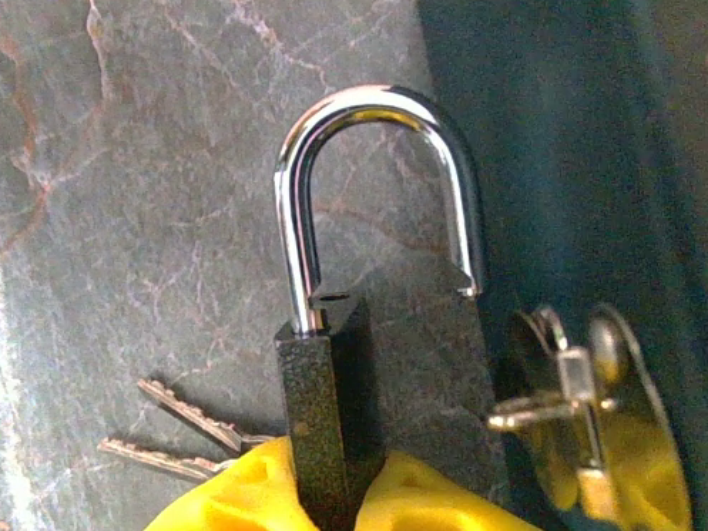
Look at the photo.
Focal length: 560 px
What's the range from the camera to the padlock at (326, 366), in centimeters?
I'd say 7 cm.
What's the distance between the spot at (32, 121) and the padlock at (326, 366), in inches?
They're about 3 in apart.
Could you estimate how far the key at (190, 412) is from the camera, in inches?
That's 4 in.
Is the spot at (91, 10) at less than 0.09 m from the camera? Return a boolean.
false
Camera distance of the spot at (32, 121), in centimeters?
That's 11 cm.
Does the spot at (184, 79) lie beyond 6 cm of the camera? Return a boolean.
true
